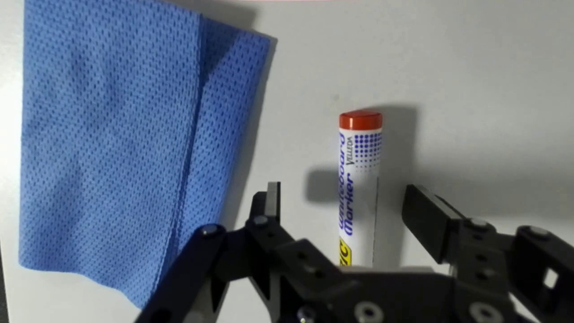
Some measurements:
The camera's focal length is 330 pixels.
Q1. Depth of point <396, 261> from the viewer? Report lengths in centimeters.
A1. ~18.7 cm

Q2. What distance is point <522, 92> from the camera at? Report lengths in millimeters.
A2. ~151 mm

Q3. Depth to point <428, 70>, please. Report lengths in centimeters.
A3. ~15.6 cm

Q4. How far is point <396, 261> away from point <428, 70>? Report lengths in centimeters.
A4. ~10.5 cm

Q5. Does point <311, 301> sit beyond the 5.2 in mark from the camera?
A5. no

